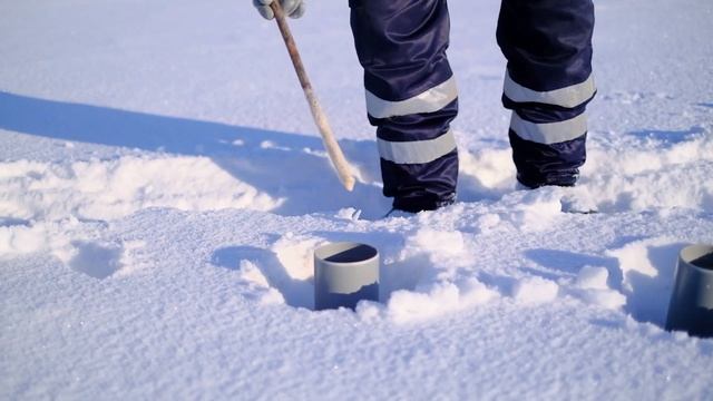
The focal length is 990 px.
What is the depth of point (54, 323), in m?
1.664
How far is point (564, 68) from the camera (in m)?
2.205
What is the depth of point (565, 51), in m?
2.192
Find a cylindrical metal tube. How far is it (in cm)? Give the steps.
Location: (693, 292)
Edge pixels: (690, 333), (696, 245)
Size in pixels = √((696 − 690)² + (333 − 245)²) = 88 px
Actual size ≈ 14.0 cm
Distance from the camera = focal length × actual size ÷ size in pixels = 990 × 14.0 ÷ 88 = 157.5 cm
